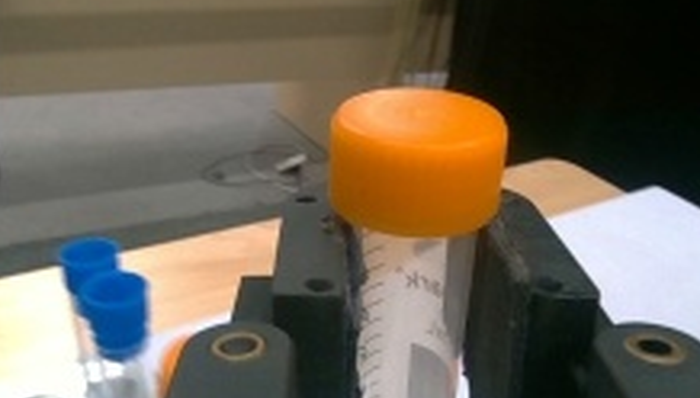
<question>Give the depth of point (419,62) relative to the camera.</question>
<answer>1.932 m</answer>
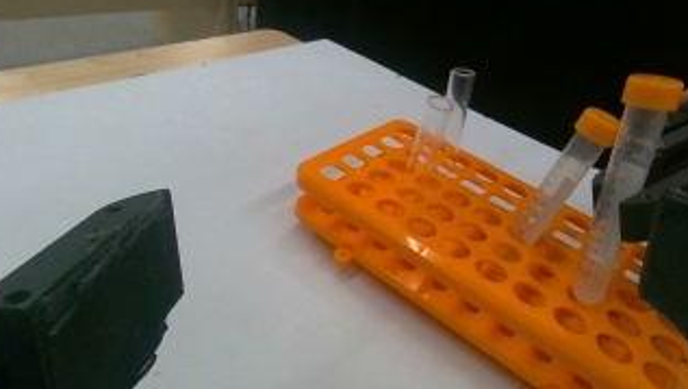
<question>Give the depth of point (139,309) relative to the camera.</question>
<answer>0.078 m</answer>
